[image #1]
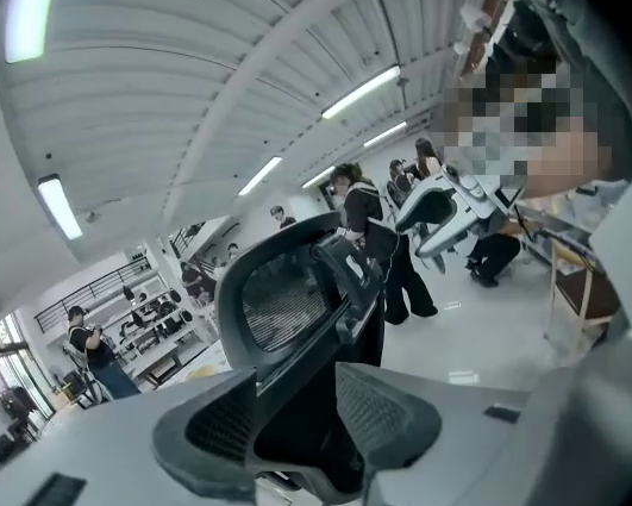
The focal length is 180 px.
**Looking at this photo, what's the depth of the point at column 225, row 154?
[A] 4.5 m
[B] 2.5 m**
[B] 2.5 m

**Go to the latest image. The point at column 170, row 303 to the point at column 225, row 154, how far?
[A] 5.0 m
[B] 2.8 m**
[B] 2.8 m

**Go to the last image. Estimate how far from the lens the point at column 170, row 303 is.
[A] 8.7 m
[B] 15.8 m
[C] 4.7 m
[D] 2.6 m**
[D] 2.6 m

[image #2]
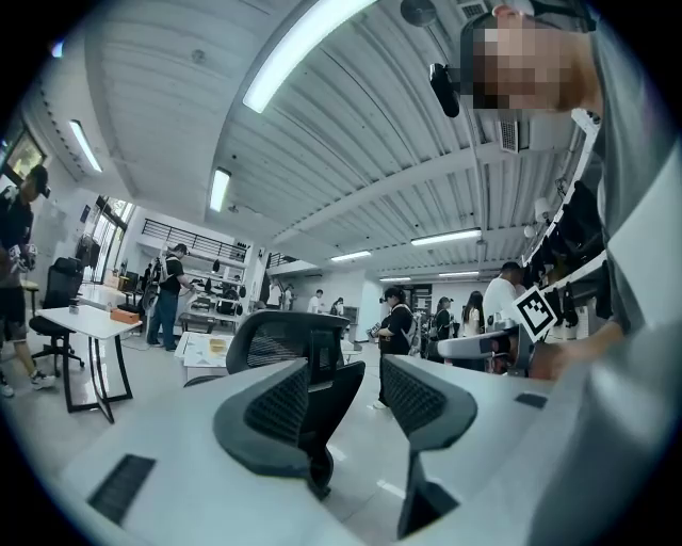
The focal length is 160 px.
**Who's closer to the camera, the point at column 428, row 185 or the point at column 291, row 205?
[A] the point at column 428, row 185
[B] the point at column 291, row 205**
[A] the point at column 428, row 185

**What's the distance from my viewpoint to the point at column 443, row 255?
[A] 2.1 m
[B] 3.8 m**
[B] 3.8 m

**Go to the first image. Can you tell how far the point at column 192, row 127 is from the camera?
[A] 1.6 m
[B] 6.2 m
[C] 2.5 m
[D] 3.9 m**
[A] 1.6 m

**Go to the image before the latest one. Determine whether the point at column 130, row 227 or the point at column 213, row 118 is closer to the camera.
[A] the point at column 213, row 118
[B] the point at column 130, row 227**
[A] the point at column 213, row 118

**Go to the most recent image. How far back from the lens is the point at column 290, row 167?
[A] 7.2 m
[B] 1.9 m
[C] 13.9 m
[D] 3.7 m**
[B] 1.9 m

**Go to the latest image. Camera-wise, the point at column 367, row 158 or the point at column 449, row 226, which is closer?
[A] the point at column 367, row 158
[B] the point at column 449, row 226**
[A] the point at column 367, row 158

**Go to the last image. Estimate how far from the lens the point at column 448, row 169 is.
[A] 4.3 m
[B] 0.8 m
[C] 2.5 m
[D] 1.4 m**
[D] 1.4 m

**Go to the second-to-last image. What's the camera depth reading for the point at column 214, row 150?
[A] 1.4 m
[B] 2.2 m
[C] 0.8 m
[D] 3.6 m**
[B] 2.2 m

